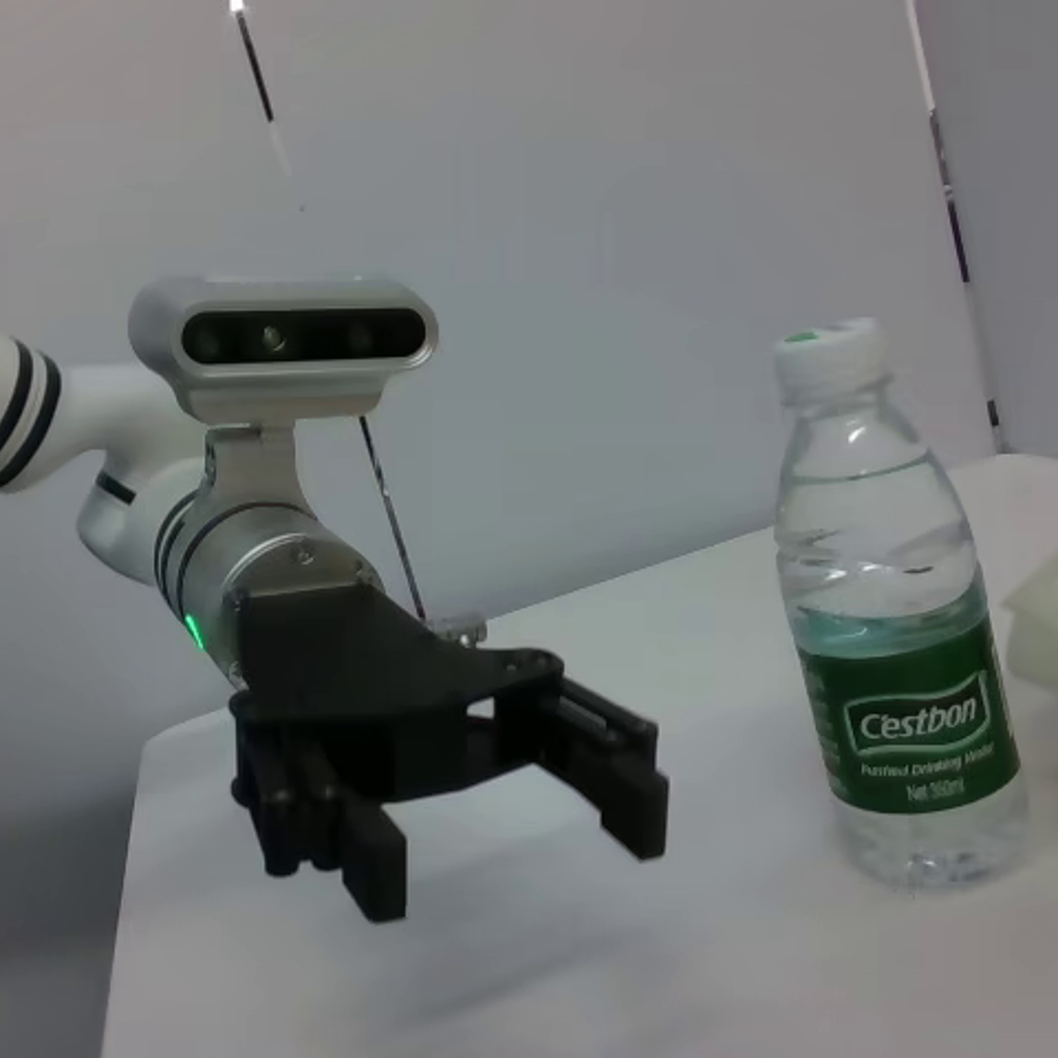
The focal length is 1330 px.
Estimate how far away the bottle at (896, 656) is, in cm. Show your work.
Real size ≈ 17.9 cm
Edge pixels: (826, 326), (946, 886)
Apparent size = sqrt((946 - 826)^2 + (886 - 326)^2) = 573 px
Depth = focal length * real size / apparent size = 1330 * 17.9 / 573 = 41.5 cm
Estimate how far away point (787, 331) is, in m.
0.884
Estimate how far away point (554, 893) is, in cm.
50.5
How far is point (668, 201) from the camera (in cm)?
85.9
